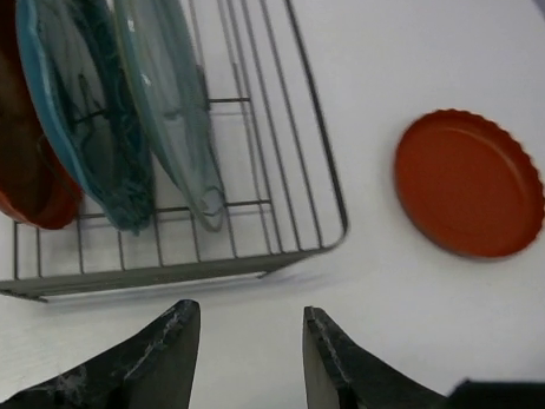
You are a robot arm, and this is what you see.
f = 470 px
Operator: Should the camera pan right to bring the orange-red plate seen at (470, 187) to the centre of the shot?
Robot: Yes.
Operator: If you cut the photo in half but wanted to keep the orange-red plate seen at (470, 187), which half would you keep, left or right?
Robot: Right.
